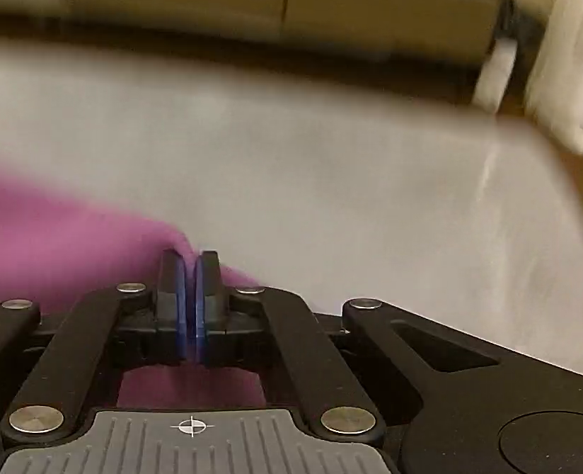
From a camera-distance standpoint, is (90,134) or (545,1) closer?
(90,134)

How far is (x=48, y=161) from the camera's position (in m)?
0.369

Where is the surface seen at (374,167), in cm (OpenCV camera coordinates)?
(6.8, -5.5, 42.5)

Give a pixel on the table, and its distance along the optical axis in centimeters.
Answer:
(327, 183), 40.3 centimeters

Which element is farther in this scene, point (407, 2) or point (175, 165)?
point (407, 2)

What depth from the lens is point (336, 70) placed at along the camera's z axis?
4.361ft

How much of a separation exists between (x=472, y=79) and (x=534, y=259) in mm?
1118

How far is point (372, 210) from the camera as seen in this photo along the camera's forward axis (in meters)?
0.390

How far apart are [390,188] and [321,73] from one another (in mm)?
966

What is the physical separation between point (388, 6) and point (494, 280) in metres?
0.960

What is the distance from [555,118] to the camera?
1327 mm

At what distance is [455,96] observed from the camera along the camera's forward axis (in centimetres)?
135.9

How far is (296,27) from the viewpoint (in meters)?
1.186

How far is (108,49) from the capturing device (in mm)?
1239

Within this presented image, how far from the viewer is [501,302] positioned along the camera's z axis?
34.5cm

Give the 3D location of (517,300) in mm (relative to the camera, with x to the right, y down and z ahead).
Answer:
(160, 48, 348)

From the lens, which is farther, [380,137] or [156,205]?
[380,137]

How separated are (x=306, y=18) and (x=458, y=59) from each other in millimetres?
395
